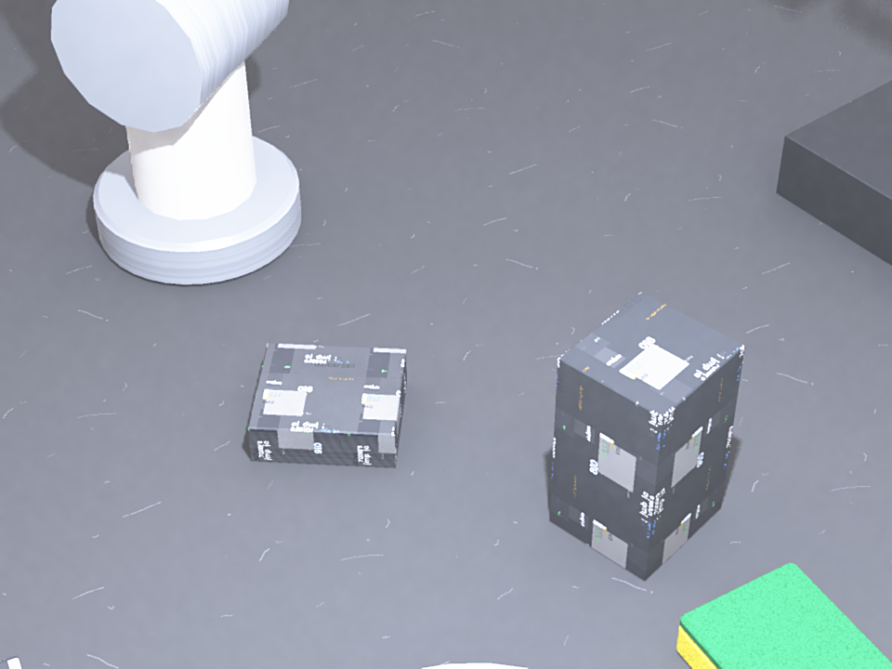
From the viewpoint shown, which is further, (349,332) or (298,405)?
(349,332)

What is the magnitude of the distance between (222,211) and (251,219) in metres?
0.021

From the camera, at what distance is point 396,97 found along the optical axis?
4.164 ft

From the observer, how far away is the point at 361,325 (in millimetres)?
1071

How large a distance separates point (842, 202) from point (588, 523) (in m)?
0.338

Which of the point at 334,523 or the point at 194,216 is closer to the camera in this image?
the point at 334,523

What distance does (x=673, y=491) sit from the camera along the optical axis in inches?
34.78

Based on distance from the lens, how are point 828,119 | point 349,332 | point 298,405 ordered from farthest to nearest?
point 828,119 → point 349,332 → point 298,405

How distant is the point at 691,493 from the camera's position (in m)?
0.905

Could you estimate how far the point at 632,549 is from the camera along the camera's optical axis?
2.962ft

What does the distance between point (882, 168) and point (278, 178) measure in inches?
15.83

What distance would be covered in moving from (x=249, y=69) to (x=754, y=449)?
1.748 ft

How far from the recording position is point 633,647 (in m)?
0.877

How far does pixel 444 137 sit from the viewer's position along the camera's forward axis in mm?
1229

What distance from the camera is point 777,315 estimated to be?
1076mm

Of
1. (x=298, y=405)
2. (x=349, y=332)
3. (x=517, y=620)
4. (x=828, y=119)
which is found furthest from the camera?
(x=828, y=119)

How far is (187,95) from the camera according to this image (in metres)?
1.002

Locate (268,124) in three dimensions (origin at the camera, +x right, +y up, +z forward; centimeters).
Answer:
(-13.1, 15.5, 124.2)

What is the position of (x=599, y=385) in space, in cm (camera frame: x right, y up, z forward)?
(7.8, -2.6, 85.0)

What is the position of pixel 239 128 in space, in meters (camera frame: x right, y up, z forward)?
(-0.133, 0.132, 1.078)

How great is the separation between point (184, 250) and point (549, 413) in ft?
0.856

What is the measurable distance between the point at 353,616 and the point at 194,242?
0.302 m
